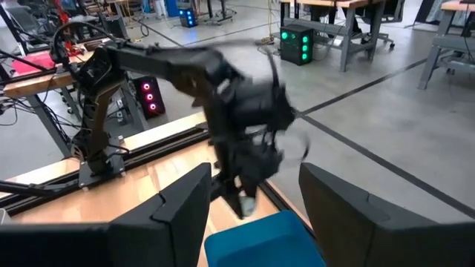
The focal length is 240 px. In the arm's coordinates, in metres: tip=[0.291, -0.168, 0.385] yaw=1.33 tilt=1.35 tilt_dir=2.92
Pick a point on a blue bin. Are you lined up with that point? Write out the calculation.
Blue bin: at (271, 242)
Going straight down, the gripper lands: below the picture
Gap right in the picture ≈ 0.020 m
Gap up in the picture ≈ 0.212 m
Picture right, in the arm's axes = (cos(yaw), sin(yaw)) = (cos(1.33), sin(1.33)) = (0.238, 0.971)
Picture up, in the arm's axes = (-sin(yaw), cos(yaw)) = (-0.971, 0.238)
Move = gap right * picture right + gap up * picture up = 0.020 * (0.238, 0.971) + 0.212 * (-0.971, 0.238) = (-0.201, 0.070) m
Target = tip + move = (0.291, -0.168) + (-0.201, 0.070) = (0.090, -0.098) m
Distance to move = sqrt((-0.201)^2 + 0.070^2) = 0.213 m
Lined up (within 0.02 m)? 0.213 >= 0.02, so no
